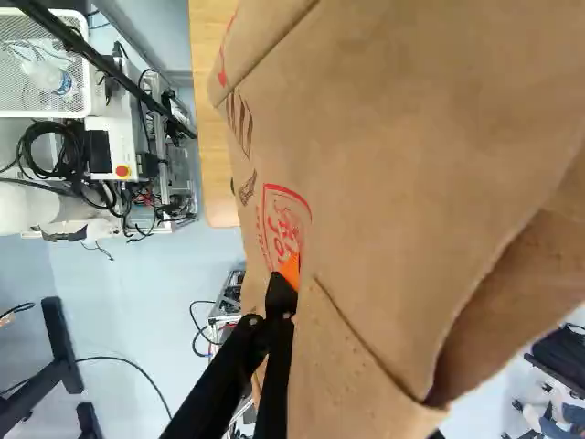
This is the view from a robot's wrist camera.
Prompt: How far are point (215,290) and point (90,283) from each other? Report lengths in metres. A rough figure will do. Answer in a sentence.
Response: The actual distance between point (215,290) and point (90,283) is close to 0.6 m.

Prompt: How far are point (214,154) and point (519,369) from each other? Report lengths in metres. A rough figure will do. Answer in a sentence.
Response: The actual distance between point (214,154) and point (519,369) is close to 2.8 m.

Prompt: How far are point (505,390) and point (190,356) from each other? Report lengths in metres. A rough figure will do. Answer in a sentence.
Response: The actual distance between point (505,390) and point (190,356) is close to 2.5 m.

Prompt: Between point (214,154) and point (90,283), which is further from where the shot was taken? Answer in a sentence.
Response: For point (90,283) versus point (214,154), the deeper object is point (90,283).

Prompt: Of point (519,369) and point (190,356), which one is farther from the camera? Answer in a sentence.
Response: Between point (190,356) and point (519,369), the greater distance from the camera belongs to point (519,369).

